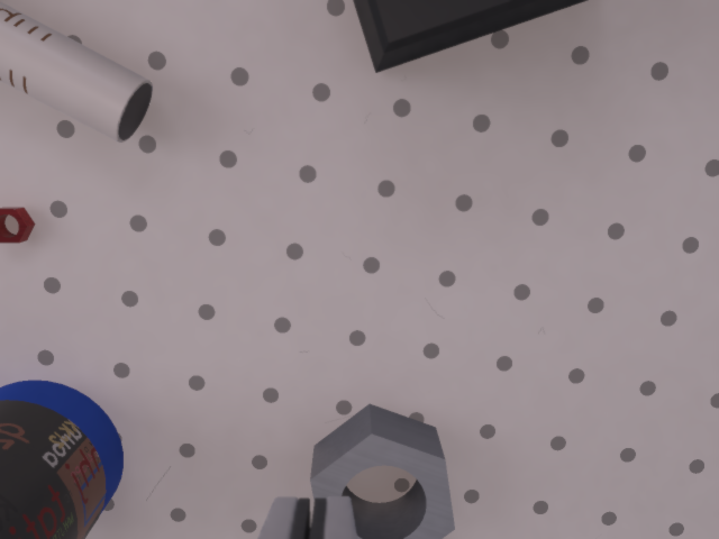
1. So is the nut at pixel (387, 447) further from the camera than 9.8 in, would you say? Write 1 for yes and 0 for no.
0
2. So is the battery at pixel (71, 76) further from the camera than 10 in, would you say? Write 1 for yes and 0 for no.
0
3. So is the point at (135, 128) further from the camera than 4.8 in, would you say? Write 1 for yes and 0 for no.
1
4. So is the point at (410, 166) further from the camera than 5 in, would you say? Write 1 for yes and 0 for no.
1
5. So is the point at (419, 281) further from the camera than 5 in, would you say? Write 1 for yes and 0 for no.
1
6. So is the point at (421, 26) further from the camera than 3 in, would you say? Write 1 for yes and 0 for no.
1
